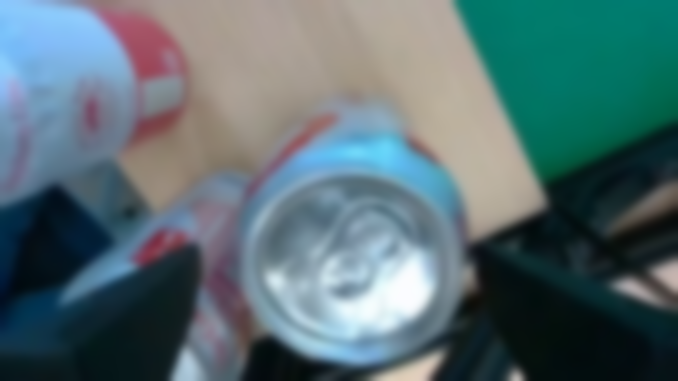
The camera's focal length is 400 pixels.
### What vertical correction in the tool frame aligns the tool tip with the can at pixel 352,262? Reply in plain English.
It's 0.6 cm up.

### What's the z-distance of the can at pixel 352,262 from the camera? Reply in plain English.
Around 10.0 cm.

